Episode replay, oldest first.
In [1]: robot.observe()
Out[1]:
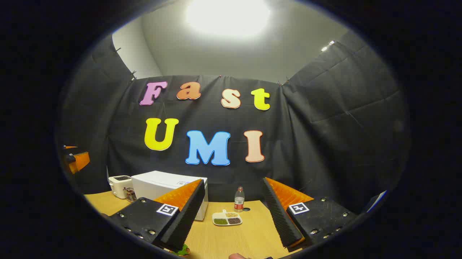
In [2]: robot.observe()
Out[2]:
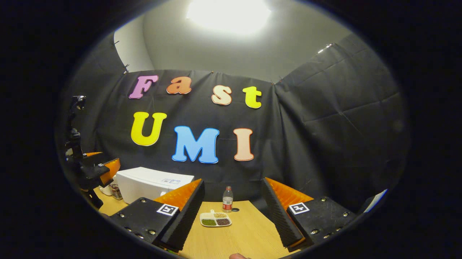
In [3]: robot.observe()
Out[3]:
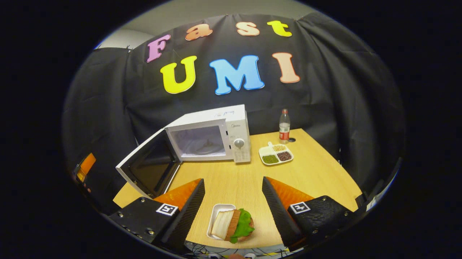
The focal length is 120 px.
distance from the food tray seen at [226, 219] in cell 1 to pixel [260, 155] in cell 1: 0.611 m
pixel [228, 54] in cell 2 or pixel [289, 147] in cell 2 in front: Pixel [289, 147] in cell 2
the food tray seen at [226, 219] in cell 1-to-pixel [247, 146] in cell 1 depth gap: 0.467 m
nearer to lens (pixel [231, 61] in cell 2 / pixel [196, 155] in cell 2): Pixel [196, 155] in cell 2
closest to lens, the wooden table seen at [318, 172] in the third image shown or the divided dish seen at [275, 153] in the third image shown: The wooden table
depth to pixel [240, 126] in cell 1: 0.972 m
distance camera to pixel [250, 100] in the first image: 1.073 m
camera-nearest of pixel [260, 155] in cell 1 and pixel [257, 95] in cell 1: Pixel [260, 155] in cell 1
